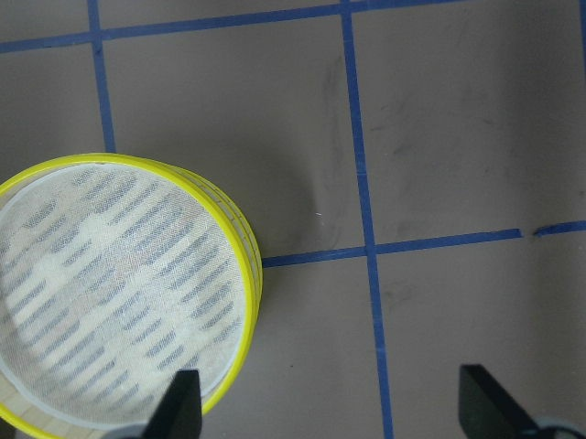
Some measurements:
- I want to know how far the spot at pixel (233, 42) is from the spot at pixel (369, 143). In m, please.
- 0.164 m
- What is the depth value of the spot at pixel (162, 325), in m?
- 0.338 m
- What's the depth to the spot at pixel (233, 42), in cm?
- 40.6 cm
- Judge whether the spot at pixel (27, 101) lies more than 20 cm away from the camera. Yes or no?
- Yes
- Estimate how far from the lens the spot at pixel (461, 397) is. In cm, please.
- 14.4 cm
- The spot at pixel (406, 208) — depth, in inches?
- 16.6 in
